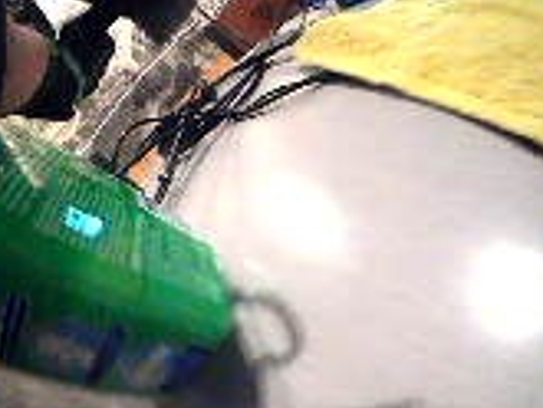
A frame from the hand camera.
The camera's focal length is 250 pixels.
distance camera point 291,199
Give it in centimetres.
12.2 centimetres
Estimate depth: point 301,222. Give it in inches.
4.3 inches
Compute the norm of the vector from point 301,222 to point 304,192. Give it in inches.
0.7 inches
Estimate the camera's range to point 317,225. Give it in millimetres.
104 millimetres
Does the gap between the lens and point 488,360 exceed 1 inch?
yes
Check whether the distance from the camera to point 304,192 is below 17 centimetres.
yes
